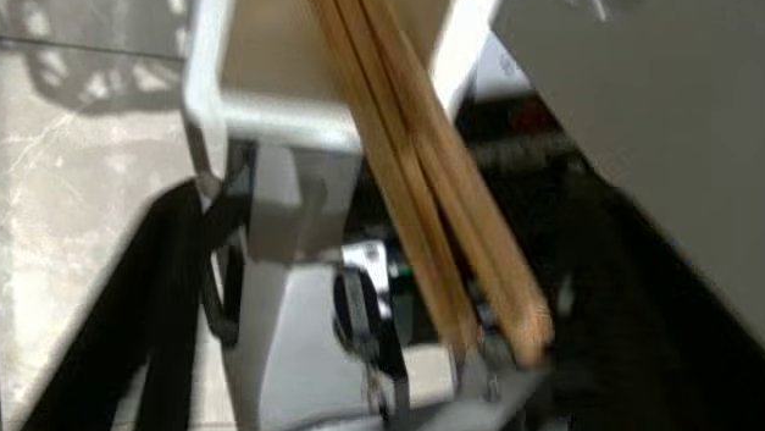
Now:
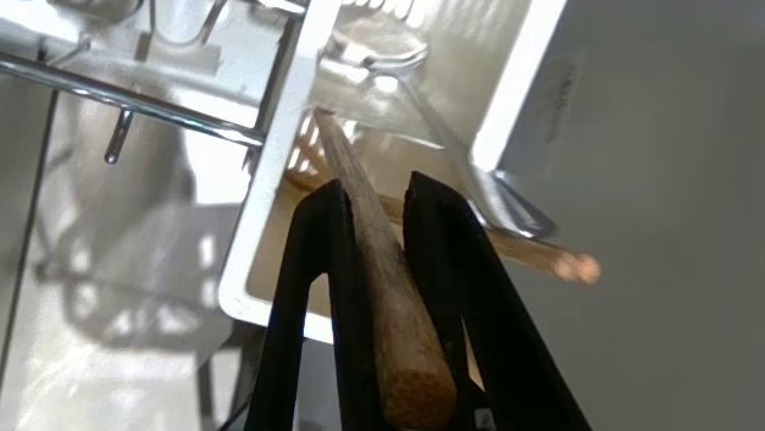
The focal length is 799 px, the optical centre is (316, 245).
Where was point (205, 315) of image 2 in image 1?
[185, 66]
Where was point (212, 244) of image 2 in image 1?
out of view
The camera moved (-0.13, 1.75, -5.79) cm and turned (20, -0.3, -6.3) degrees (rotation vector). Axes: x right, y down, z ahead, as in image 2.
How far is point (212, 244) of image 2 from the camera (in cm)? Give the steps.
In image 1: out of view, so can't triangulate
Estimated depth ≈ 91.1 cm
